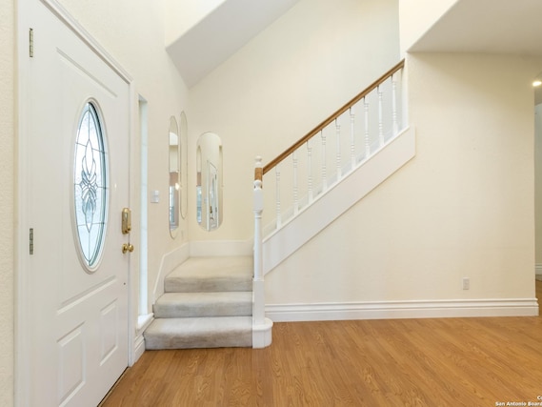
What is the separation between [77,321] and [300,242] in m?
1.95

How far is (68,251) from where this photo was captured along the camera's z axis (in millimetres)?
1458

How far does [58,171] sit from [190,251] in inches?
106

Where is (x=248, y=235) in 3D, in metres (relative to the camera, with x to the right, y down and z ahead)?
(-0.32, 0.45, 4.06)

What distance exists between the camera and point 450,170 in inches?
120

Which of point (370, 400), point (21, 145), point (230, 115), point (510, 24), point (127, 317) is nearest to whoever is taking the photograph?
point (21, 145)

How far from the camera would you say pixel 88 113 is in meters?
1.66

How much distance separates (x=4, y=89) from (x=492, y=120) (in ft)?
12.8

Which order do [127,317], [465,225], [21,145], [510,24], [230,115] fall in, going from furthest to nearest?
1. [230,115]
2. [465,225]
3. [510,24]
4. [127,317]
5. [21,145]

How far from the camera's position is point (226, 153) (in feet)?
13.2

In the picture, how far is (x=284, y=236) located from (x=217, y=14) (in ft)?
7.97

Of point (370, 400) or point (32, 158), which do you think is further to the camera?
point (370, 400)

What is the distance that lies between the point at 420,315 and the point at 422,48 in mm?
2741

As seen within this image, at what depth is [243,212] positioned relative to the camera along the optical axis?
406cm

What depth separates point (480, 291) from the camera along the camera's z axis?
9.97 ft

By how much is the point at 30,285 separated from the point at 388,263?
9.40 ft

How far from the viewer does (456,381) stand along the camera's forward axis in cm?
193

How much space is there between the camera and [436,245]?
9.97 feet

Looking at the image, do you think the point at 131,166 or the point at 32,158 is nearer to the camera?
the point at 32,158

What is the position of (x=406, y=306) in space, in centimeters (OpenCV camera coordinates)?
(140, 107, 302)

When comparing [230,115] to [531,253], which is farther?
[230,115]

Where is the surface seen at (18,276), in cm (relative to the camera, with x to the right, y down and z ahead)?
(-98, 29, 114)

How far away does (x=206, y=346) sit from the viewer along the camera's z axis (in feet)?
7.95
